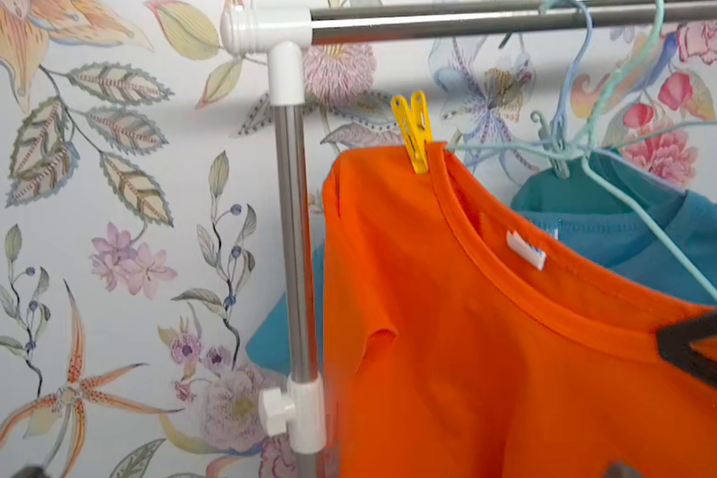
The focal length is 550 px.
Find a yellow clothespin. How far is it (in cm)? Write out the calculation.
Position in the image: (420, 133)
Edges: (409, 106), (424, 171)
Size in pixels = √((424 − 409)² + (171 − 106)²) = 67 px
True size ≈ 4.8 cm
Distance = focal length × true size / size in pixels = 550 × 4.8 / 67 = 39.4 cm
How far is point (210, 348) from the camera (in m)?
0.653
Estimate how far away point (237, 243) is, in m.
0.632
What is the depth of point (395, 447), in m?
0.362
